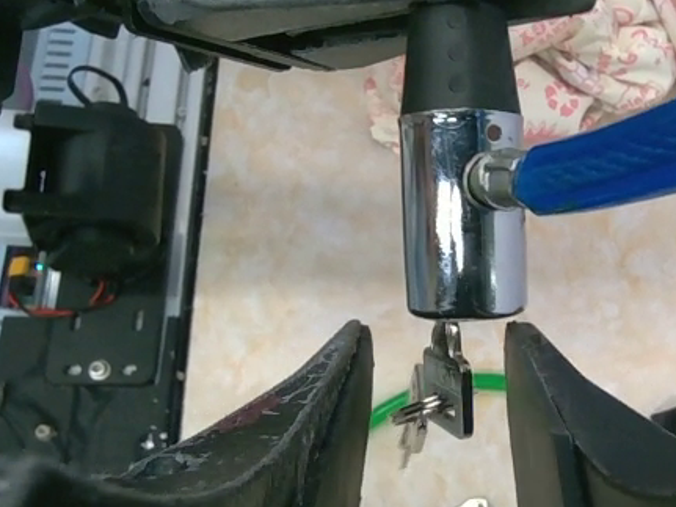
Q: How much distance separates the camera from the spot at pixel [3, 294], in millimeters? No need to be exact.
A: Roughly 514 millimeters
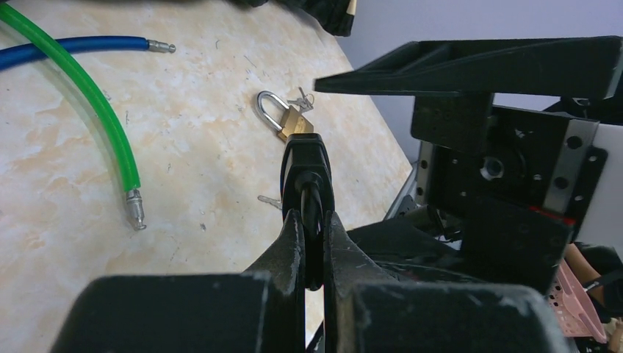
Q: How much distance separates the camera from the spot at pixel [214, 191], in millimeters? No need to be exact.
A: Roughly 326 millimeters
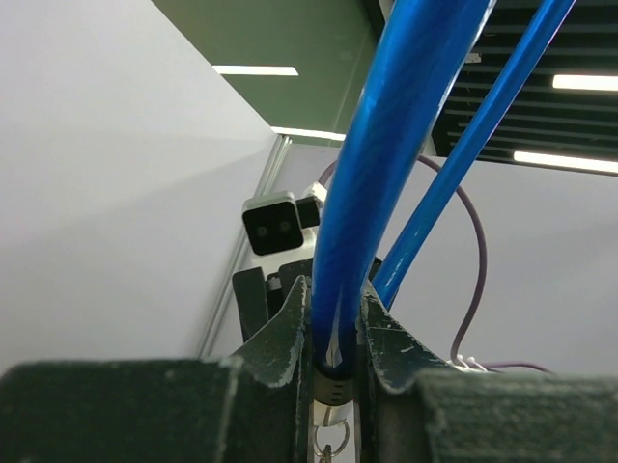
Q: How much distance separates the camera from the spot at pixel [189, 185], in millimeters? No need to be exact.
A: Roughly 997 millimeters
